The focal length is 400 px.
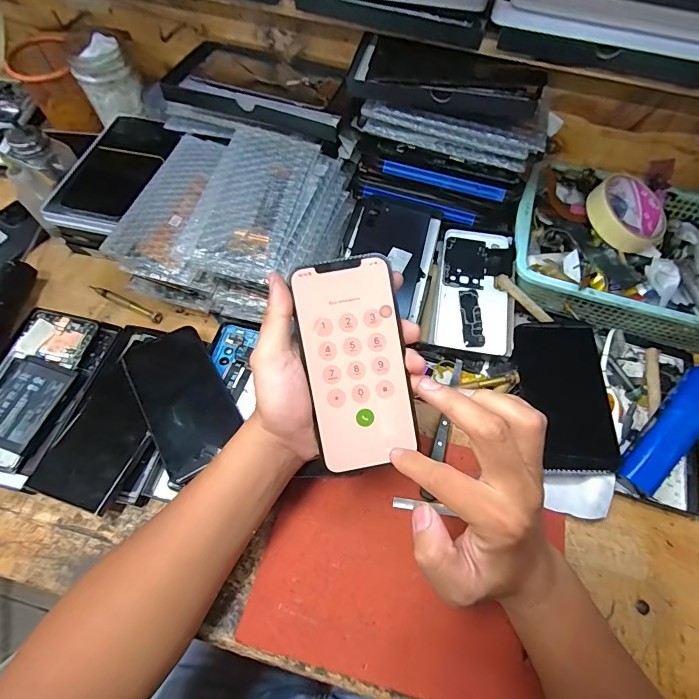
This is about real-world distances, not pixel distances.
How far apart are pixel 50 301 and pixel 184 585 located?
1.203 feet

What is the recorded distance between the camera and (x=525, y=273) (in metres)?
0.41

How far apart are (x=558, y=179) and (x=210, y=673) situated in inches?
27.31

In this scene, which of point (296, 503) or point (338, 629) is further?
point (296, 503)

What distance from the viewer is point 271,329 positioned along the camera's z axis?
282 mm

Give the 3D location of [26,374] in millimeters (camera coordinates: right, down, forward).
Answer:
(-312, 26, 398)

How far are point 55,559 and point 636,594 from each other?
1.619 feet

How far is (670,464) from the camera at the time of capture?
0.34 metres

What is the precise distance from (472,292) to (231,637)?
401 mm

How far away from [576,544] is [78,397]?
0.49 meters

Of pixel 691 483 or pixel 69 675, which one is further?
pixel 691 483

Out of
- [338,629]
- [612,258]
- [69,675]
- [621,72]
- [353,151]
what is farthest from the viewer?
[353,151]

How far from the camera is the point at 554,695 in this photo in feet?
0.80

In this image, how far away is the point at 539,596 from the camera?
0.816 feet

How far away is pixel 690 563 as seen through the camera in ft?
1.09

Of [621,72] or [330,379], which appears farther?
[621,72]

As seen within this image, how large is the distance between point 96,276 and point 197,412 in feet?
0.78

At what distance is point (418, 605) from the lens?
0.32 m

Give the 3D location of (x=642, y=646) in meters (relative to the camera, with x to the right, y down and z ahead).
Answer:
(0.239, 0.242, 0.302)

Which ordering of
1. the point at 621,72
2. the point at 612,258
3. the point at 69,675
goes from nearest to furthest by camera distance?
the point at 69,675 < the point at 621,72 < the point at 612,258

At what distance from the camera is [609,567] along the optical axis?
333 millimetres

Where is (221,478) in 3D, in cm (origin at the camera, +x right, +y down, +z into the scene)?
(-9.2, 9.5, 28.8)

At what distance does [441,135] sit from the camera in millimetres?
409
